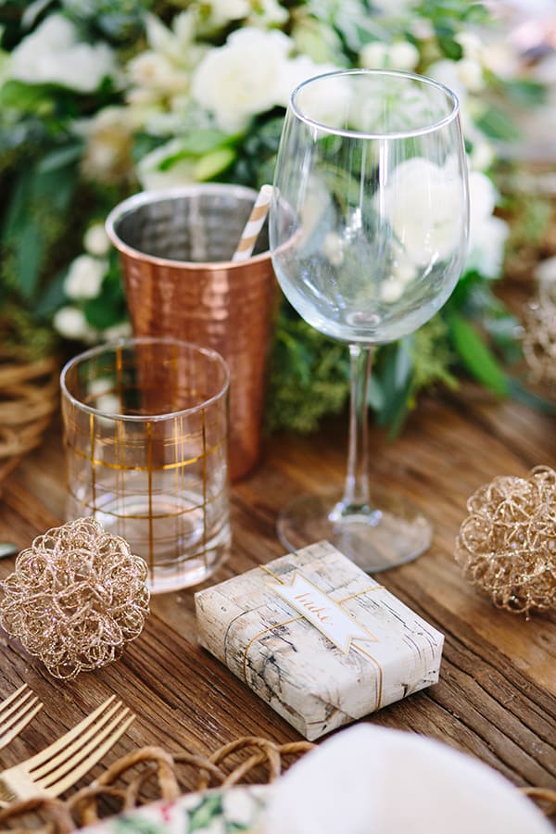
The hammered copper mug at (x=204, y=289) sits 78.1 centimetres from the camera.
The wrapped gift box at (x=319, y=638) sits 67.5 centimetres from the camera.
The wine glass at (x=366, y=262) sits 71.6 centimetres from the camera.
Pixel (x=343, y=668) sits 65.8 centimetres from the camera.
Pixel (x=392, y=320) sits 72.6 centimetres from the camera.
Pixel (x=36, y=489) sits 82.0 centimetres from the camera.
